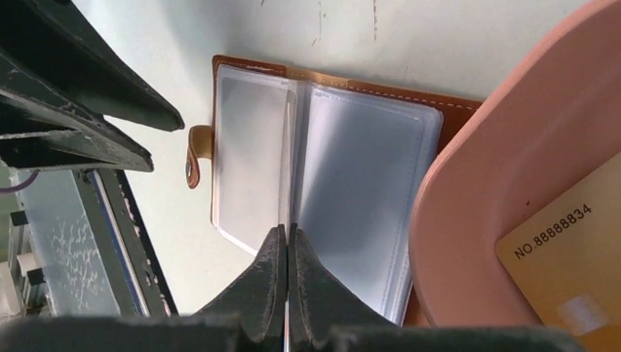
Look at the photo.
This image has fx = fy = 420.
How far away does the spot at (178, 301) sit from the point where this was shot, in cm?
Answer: 33.1 centimetres
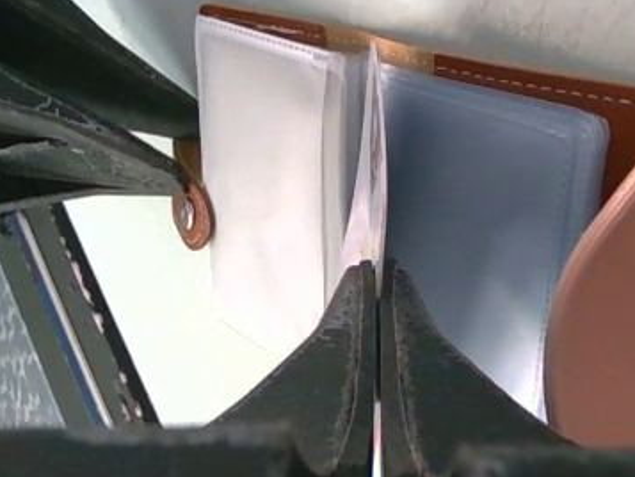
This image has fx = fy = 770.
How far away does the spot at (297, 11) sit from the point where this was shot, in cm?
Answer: 19.6 centimetres
